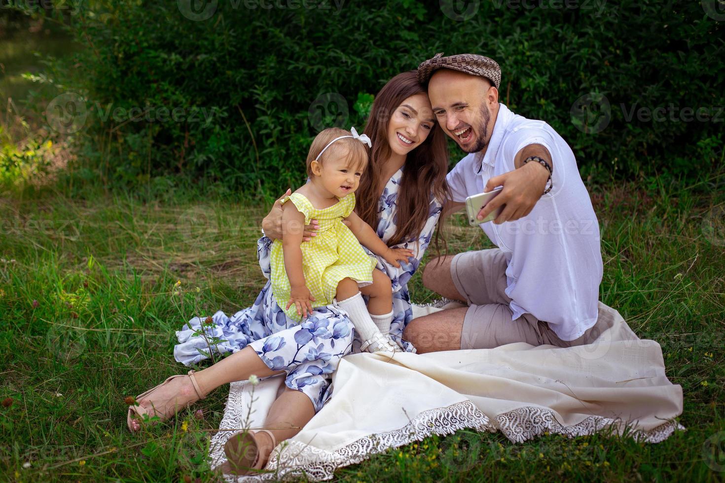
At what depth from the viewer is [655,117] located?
15.0ft

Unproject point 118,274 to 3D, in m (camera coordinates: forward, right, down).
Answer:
(3.87, -1.60, 0.22)

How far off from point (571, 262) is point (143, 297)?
8.19ft

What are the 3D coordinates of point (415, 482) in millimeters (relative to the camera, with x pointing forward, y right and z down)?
(2076, 187, 851)

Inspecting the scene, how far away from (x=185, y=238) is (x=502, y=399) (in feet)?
9.44

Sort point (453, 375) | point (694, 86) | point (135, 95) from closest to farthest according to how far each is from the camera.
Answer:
point (453, 375)
point (694, 86)
point (135, 95)

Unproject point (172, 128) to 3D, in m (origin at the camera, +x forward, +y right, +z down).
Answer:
(5.34, -1.73, -1.03)

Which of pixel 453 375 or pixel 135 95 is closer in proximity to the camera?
pixel 453 375

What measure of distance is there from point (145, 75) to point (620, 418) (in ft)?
15.5

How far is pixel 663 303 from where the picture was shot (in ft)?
10.8

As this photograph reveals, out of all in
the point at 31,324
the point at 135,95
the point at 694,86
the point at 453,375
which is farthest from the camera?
the point at 135,95

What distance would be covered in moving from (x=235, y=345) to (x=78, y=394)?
2.47 feet

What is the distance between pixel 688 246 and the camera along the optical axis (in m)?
3.80

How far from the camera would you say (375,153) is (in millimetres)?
3012

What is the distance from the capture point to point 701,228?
3.99 metres

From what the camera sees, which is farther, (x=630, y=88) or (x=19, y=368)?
(x=630, y=88)

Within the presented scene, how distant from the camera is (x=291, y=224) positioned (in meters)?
2.70

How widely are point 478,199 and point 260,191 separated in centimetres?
319

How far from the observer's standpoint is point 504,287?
309cm

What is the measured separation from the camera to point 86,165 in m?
5.52

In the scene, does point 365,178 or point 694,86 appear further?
point 694,86

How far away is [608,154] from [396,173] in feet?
8.24

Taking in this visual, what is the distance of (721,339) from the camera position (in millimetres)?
2939
